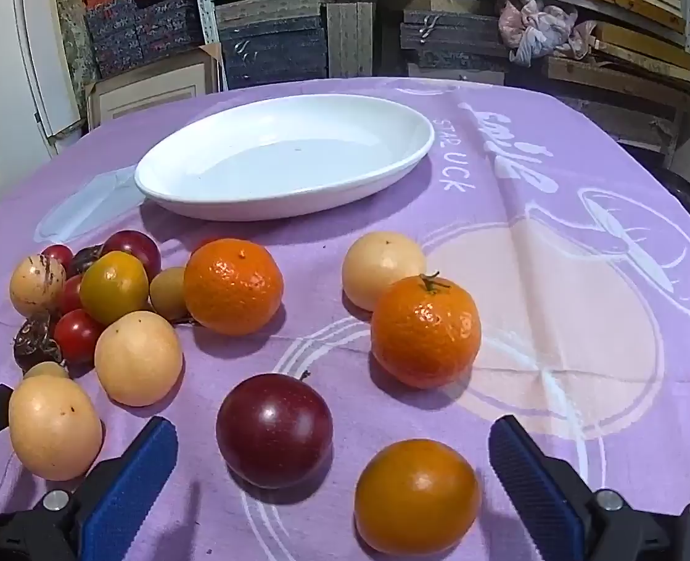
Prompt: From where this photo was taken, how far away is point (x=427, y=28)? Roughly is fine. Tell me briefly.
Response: I'd estimate 110 centimeters.

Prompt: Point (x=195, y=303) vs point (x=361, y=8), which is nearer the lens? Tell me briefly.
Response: The closer one is point (x=195, y=303).

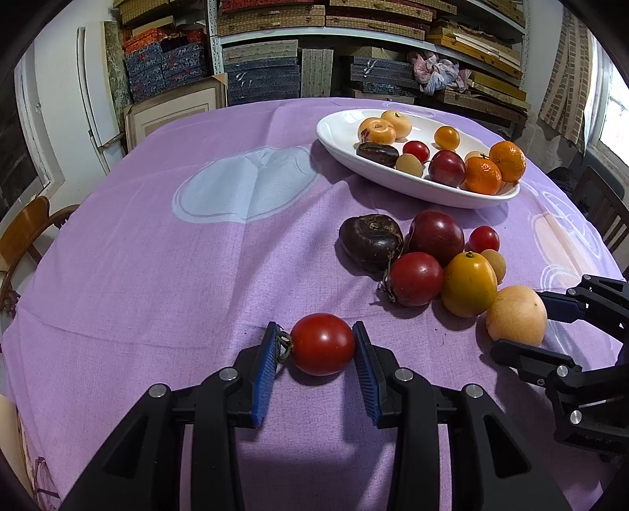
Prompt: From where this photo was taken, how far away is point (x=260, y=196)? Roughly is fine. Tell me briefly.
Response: I'd estimate 22 centimeters.

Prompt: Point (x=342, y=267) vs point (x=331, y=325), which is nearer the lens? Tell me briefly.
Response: The closer one is point (x=331, y=325).

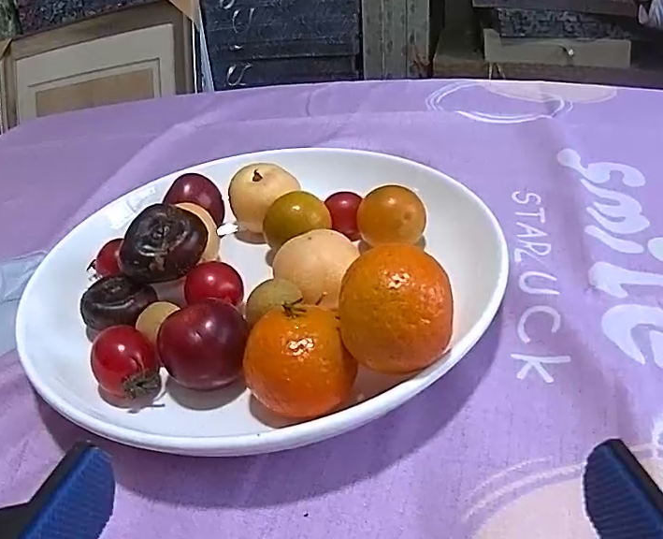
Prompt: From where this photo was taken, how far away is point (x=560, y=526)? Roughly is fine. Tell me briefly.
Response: I'd estimate 18 centimeters.

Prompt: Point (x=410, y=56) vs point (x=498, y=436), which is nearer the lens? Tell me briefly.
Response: The closer one is point (x=498, y=436).

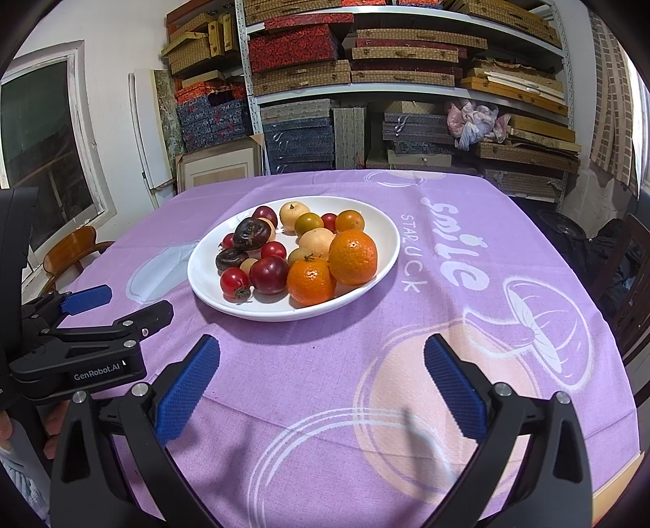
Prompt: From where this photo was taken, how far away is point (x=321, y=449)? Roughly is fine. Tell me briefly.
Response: I'd estimate 14 centimeters.

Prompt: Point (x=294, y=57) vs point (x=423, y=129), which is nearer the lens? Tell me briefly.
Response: The closer one is point (x=294, y=57).

